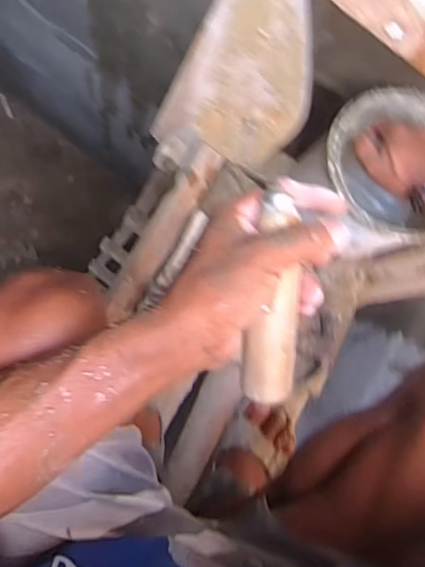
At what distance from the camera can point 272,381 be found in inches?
13.42

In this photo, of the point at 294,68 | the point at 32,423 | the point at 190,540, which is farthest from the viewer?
the point at 190,540

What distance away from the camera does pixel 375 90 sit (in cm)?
64.5

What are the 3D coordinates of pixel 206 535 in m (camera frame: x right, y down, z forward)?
(-0.008, 0.246, 0.554)

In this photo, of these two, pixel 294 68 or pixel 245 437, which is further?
pixel 245 437

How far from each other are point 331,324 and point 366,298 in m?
0.20

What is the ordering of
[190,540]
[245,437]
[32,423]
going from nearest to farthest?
[32,423]
[190,540]
[245,437]

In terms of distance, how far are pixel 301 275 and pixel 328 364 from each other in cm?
45.4

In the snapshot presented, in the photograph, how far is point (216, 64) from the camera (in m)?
0.30

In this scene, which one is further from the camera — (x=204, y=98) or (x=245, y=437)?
(x=245, y=437)

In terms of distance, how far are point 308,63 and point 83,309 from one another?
219mm

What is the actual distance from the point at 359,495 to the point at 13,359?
11.60 inches

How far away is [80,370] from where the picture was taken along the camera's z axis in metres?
0.29

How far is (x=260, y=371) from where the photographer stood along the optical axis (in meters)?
0.34

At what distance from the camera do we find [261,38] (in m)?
0.31

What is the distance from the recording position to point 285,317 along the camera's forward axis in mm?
330

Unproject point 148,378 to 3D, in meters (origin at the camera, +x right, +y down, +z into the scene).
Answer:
(-0.035, 0.051, 0.296)

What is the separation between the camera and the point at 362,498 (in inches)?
17.66

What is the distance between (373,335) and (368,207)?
0.89 meters

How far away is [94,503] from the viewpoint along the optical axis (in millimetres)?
399

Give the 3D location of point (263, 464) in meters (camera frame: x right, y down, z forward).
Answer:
(0.064, 0.229, 0.716)

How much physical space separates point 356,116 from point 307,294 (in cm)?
40.3

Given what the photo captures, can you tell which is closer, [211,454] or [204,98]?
[204,98]
